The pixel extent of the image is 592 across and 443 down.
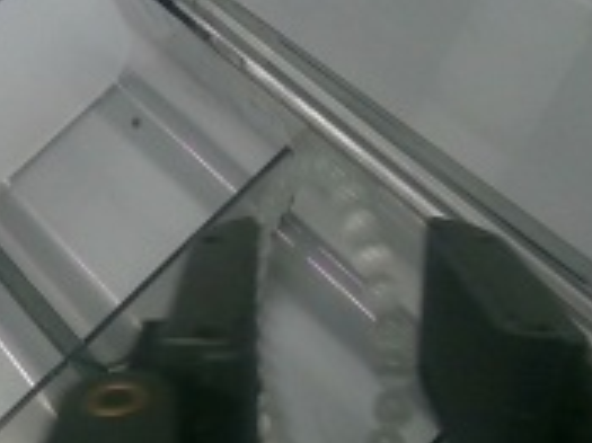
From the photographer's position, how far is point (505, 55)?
178mm

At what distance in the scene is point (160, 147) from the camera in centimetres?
18.0

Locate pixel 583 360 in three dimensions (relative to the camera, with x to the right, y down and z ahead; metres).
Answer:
(0.029, 0.014, 0.075)

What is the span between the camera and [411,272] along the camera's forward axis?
0.158 m

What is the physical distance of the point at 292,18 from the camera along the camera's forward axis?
19.1 centimetres

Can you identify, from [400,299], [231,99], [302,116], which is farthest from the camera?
[231,99]

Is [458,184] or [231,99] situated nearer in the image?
[458,184]

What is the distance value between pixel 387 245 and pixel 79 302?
71 millimetres

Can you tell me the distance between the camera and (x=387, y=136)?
160 millimetres

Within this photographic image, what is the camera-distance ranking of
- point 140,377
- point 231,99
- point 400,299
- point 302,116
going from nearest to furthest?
point 140,377
point 302,116
point 400,299
point 231,99

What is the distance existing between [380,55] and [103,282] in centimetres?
8.6

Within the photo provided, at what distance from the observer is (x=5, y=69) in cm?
15.8

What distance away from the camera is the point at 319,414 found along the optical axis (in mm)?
150

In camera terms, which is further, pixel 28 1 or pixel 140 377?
pixel 28 1

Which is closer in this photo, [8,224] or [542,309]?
[542,309]

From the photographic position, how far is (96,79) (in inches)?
7.15

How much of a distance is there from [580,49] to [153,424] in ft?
0.488

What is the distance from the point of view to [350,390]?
15.1 centimetres

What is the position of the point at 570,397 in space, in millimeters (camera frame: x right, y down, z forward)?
(28, 18, 75)

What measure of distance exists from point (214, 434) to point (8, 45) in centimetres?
11.4

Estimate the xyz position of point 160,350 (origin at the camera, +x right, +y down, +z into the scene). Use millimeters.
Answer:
(-14, 13, 75)
